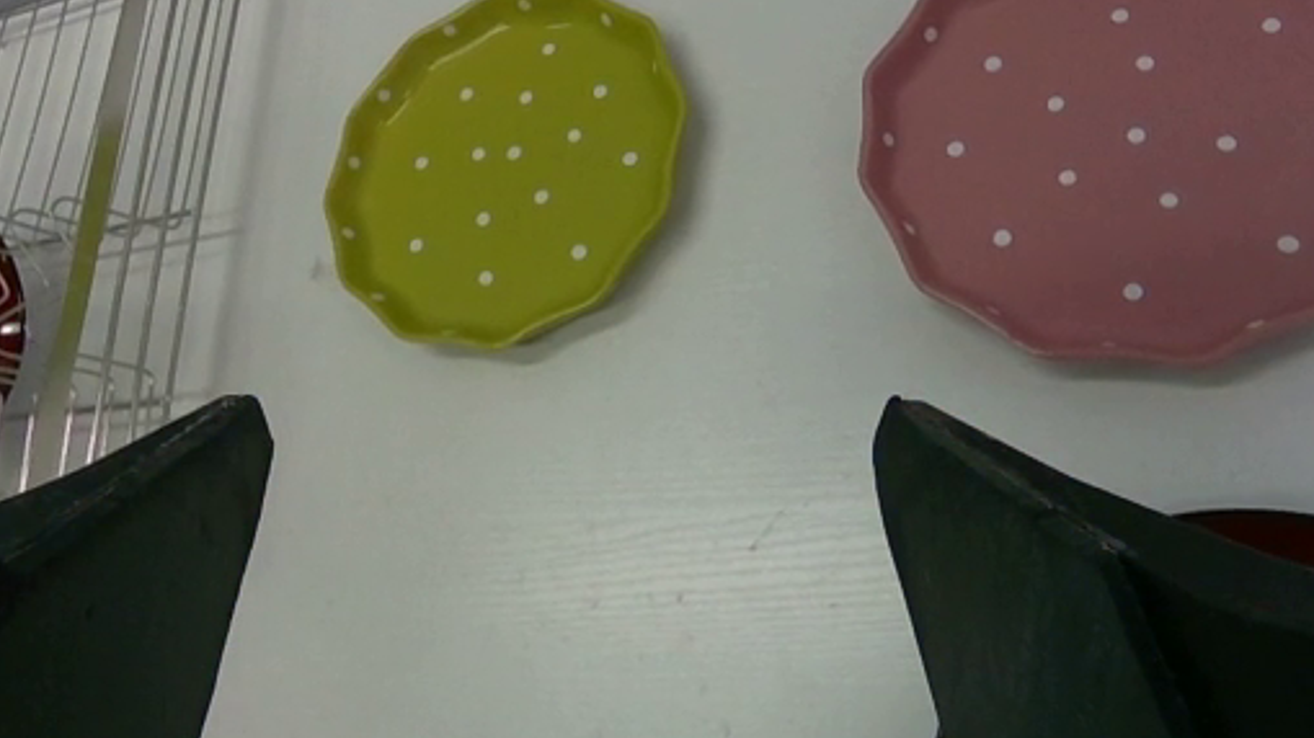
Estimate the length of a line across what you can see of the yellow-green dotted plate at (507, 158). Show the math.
Real size ≈ 19.1 cm
Edges: (392, 329), (619, 5)
Size in the image = √((619 - 392)² + (329 - 5)²) = 396 px
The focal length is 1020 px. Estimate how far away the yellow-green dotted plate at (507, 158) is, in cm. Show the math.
Depth = focal length · real size / size in the image = 1020 · 19.1 / 396 = 49.2 cm
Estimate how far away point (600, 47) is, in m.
0.51
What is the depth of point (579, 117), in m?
0.50
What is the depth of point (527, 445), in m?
0.46
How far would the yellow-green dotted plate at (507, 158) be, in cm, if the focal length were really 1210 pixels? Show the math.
Depth = focal length · real size / size in the image = 1210 · 19.1 / 396 = 58.4 cm
